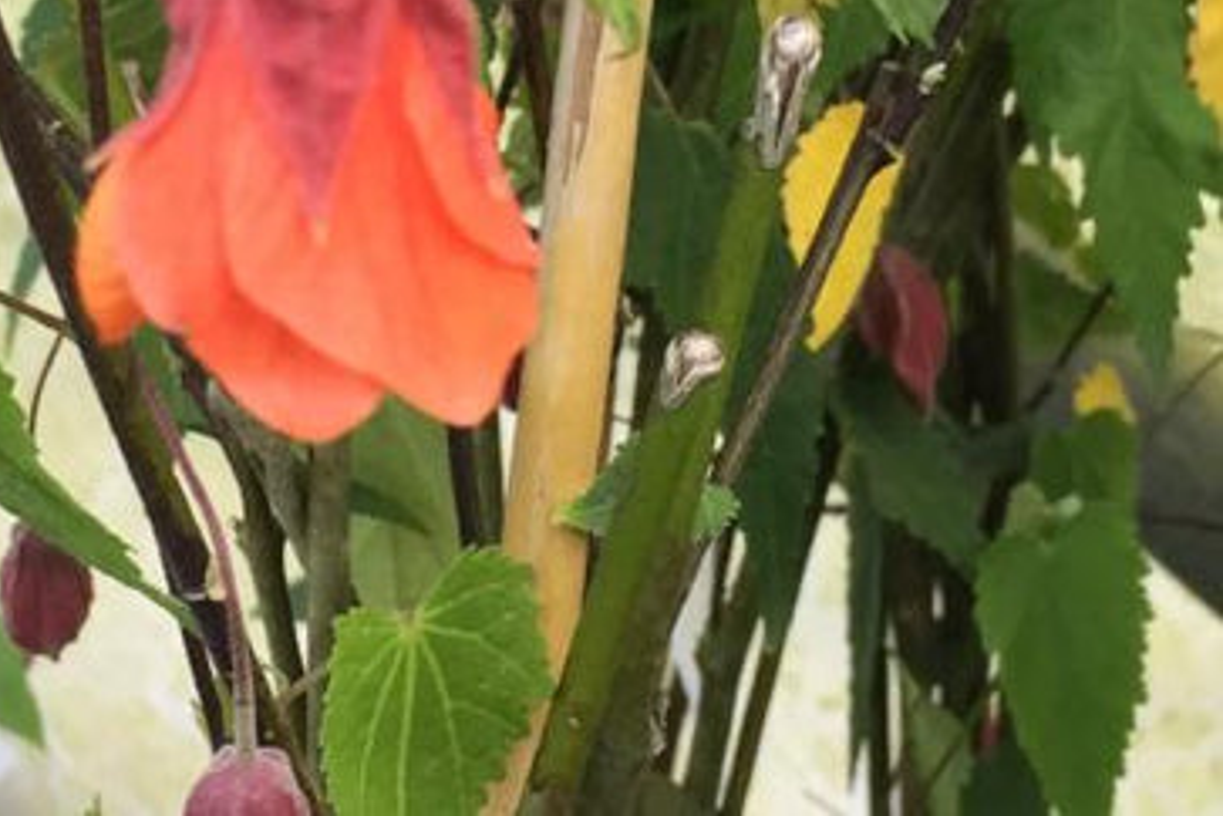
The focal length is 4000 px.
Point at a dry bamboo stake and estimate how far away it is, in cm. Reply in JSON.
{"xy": [577, 298], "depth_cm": 44.1}
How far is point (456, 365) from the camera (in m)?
0.296
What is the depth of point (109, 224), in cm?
29.8
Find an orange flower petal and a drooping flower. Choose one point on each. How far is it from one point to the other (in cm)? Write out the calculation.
Orange flower petal: at (402, 251), depth: about 29.8 cm
Drooping flower: at (315, 38), depth: about 30.1 cm
Offset across the image: about 1.7 cm
Depth offset = 30.1 - 29.8 = 0.3 cm
Total distance = sqrt(offset across the image^2 + depth offset^2) = sqrt(1.7^2 + 0.3^2) = 1.7 cm
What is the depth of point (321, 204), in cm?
29.6
